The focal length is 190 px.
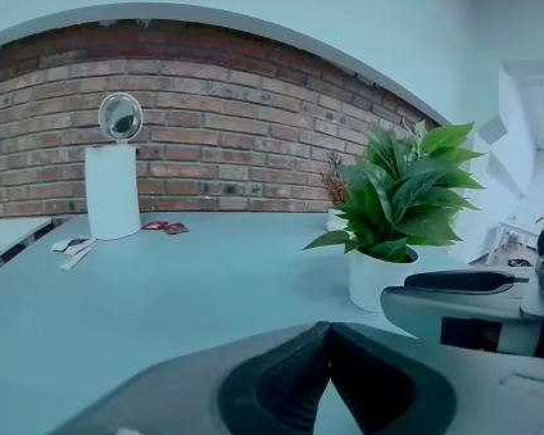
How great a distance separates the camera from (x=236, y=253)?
0.419m

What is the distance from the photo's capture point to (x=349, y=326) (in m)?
0.087

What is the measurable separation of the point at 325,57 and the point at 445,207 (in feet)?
2.531

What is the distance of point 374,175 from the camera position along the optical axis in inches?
6.90

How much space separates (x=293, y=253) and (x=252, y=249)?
9.3 cm

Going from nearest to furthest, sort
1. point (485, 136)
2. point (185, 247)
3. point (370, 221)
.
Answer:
point (370, 221), point (185, 247), point (485, 136)

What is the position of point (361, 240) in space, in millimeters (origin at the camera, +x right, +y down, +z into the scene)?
(116, 30, 233)

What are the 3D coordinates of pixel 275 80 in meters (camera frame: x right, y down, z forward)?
(-0.012, -0.514, 0.662)

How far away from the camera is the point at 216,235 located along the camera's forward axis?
1.678 ft

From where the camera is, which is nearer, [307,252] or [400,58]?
[307,252]

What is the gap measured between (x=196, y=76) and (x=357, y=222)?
0.717 metres

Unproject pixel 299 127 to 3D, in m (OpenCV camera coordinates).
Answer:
(0.097, -0.359, 0.737)

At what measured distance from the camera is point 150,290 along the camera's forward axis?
0.277 m

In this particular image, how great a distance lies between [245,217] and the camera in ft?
2.249

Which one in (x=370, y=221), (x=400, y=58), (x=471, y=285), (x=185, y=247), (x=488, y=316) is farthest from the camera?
(x=400, y=58)

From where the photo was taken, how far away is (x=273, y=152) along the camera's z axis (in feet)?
2.428

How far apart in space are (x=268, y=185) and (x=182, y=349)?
0.647 metres

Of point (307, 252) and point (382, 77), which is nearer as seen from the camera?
point (307, 252)

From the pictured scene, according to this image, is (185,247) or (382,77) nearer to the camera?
(185,247)

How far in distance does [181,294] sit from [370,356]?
0.930ft

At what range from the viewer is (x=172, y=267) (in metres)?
0.347

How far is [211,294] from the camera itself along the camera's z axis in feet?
0.924

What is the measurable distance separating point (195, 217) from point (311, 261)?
1.395 ft
